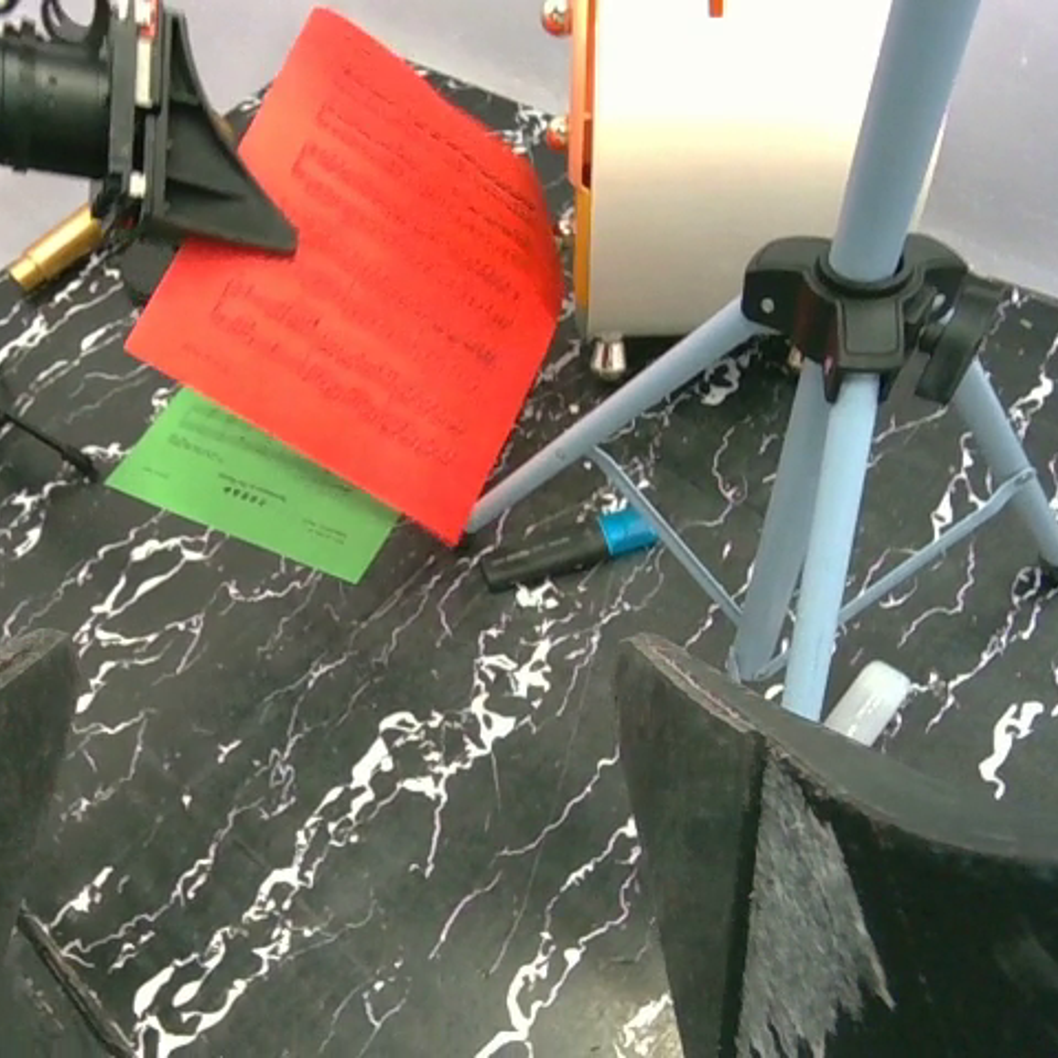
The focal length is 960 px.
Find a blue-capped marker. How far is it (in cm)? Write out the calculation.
Position in the image: (618, 534)
Opposite edges: (486, 578), (647, 524)
Span in pixels = √((647 - 486)² + (578 - 524)²) = 170 px
Physical span ≈ 9.9 cm
Depth = focal length × physical span / span in pixels = 960 × 9.9 / 170 = 55.9 cm
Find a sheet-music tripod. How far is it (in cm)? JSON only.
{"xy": [871, 296], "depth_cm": 27.2}
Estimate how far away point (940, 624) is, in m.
0.511
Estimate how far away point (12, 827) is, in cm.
12.5
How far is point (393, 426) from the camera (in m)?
0.523
